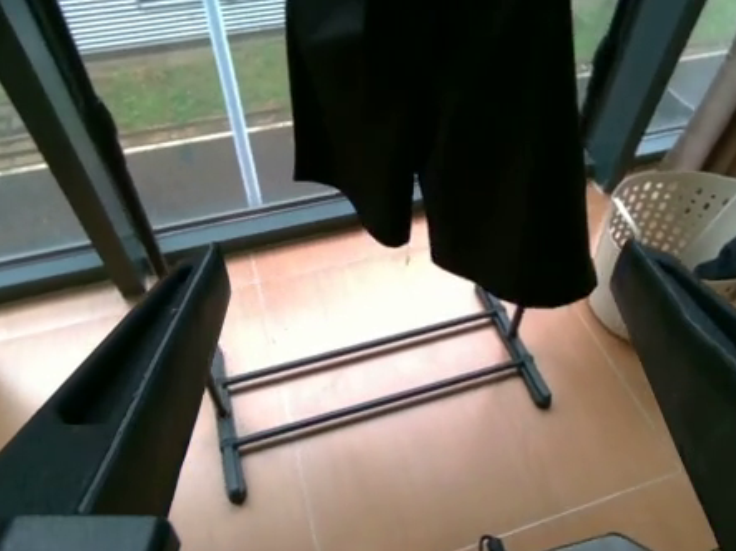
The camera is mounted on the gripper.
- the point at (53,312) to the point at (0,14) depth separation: 2.0 feet
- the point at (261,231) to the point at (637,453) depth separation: 1.3 feet
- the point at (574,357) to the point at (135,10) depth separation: 0.8 feet
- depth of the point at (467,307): 5.0 feet
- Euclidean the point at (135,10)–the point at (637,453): 4.9 feet
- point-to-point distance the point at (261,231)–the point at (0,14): 2.7 feet
